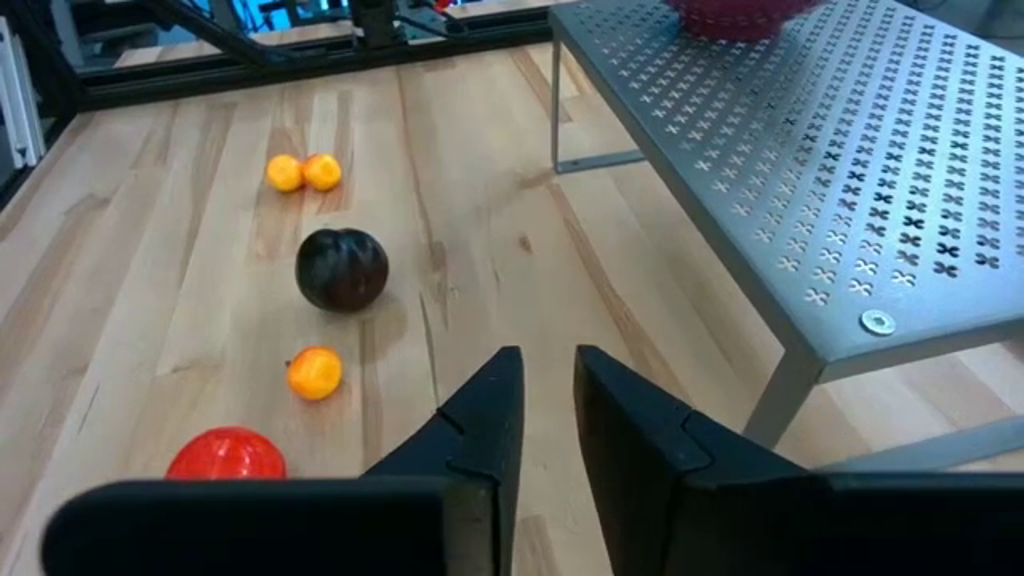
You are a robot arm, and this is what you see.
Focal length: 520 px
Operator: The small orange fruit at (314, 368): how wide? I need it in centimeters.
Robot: 3.0 cm
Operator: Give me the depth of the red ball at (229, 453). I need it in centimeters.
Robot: 24.7 cm
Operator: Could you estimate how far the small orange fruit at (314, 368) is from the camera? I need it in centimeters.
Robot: 30.2 cm
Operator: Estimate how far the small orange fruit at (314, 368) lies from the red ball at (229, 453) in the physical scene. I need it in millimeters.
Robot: 67 mm
